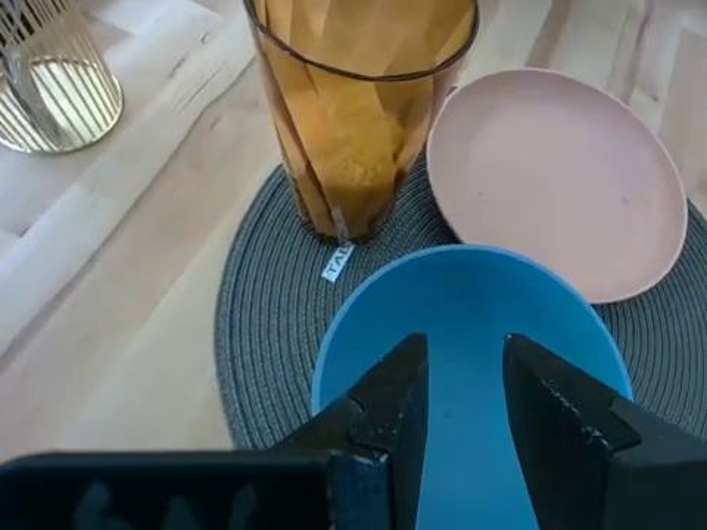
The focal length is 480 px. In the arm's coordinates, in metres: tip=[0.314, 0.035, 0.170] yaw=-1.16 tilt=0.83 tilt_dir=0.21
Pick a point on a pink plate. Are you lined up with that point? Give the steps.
Pink plate: pixel (556, 178)
Going straight down, the gripper lands at: (376, 444)
Error right in the image ≈ 0.128 m
Error up in the image ≈ 0.194 m
Image right, in the arm's axes = (cos(yaw), sin(yaw)) = (cos(-1.16), sin(-1.16)) = (0.399, -0.917)
Image up, in the arm's axes = (-sin(yaw), cos(yaw)) = (0.917, 0.399)
Move = error right * image right + error up * image up = 0.128 * (0.399, -0.917) + 0.194 * (0.917, 0.399) = (0.229, -0.040) m
New position = tip + move = (0.314, 0.035) + (0.229, -0.040) = (0.543, -0.005) m
Length of the move = sqrt(0.229^2 + (-0.040)^2) = 0.232 m
Lined up (within 0.02 m)? 0.232 >= 0.02, so no
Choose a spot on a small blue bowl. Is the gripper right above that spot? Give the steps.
Small blue bowl: pixel (464, 293)
Going straight down, the gripper lands at: (376, 444)
Error right in the image ≈ 0.040 m
Error up in the image ≈ 0.073 m
Image right, in the arm's axes = (cos(yaw), sin(yaw)) = (cos(-1.16), sin(-1.16)) = (0.399, -0.917)
Image up, in the arm's axes = (-sin(yaw), cos(yaw)) = (0.917, 0.399)
Move = error right * image right + error up * image up = 0.040 * (0.399, -0.917) + 0.073 * (0.917, 0.399) = (0.083, -0.008) m
New position = tip + move = (0.314, 0.035) + (0.083, -0.008) = (0.397, 0.027) m
Length of the move = sqrt(0.083^2 + (-0.008)^2) = 0.083 m
Lined up (within 0.02 m)? 0.083 >= 0.02, so no
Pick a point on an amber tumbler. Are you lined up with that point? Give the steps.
Amber tumbler: pixel (363, 58)
Going straight down, the gripper lands at: (376, 444)
Error right in the image ≈ -0.027 m
Error up in the image ≈ 0.171 m
Image right, in the arm's axes = (cos(yaw), sin(yaw)) = (cos(-1.16), sin(-1.16)) = (0.399, -0.917)
Image up, in the arm's axes = (-sin(yaw), cos(yaw)) = (0.917, 0.399)
Move = error right * image right + error up * image up = -0.027 * (0.399, -0.917) + 0.171 * (0.917, 0.399) = (0.146, 0.093) m
New position = tip + move = (0.314, 0.035) + (0.146, 0.093) = (0.460, 0.128) m
Length of the move = sqrt(0.146^2 + 0.093^2) = 0.173 m
Lined up (within 0.02 m)? 0.173 >= 0.02, so no
